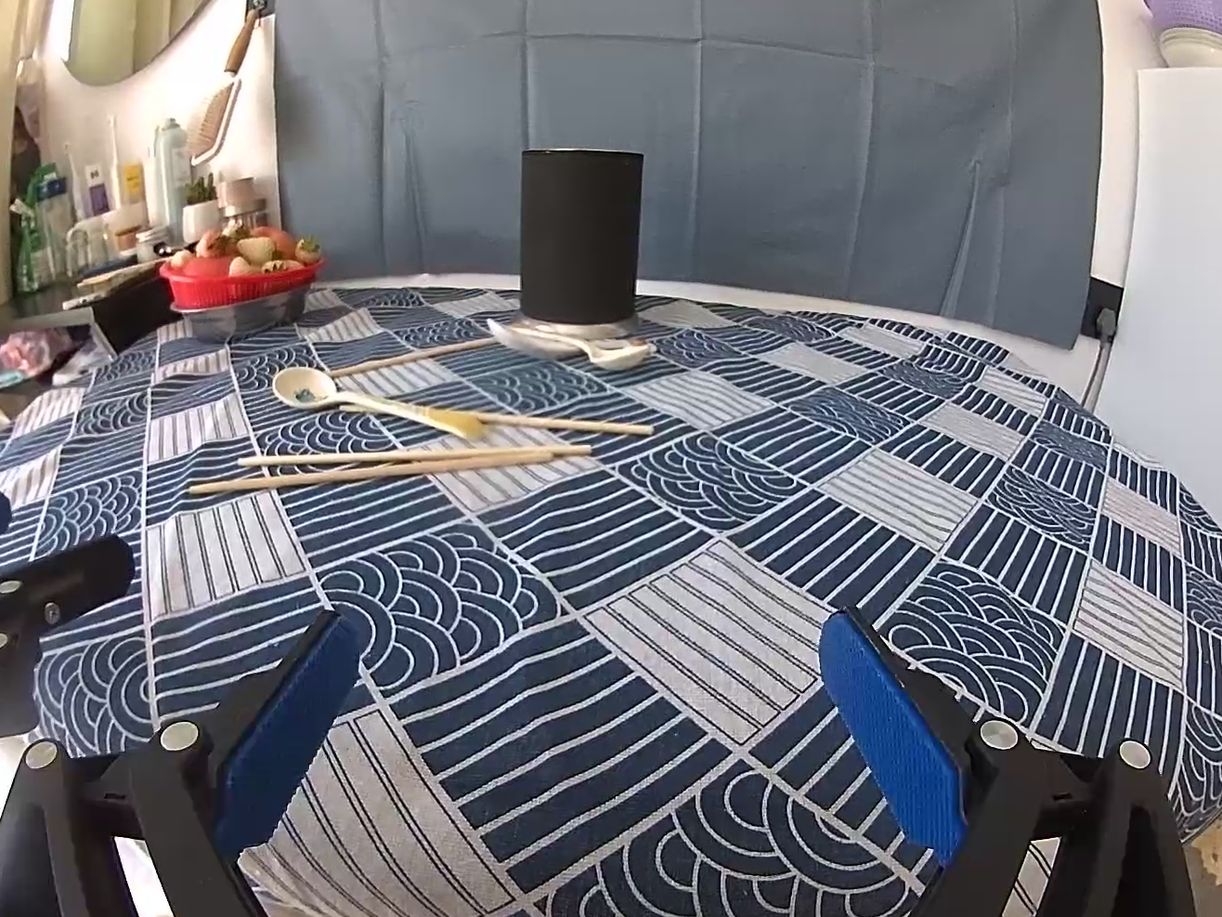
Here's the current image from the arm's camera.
Question: need width of the black cylindrical utensil holder
Roughly is fine.
Answer: approximately 10 centimetres

Question: Compute the depth of the red fruit basket in camera coordinates. Roughly is fine.
Answer: approximately 42 centimetres

Question: What's the distance from my viewpoint to the black cylindrical utensil holder? Roughly is fine.
Answer: approximately 42 centimetres

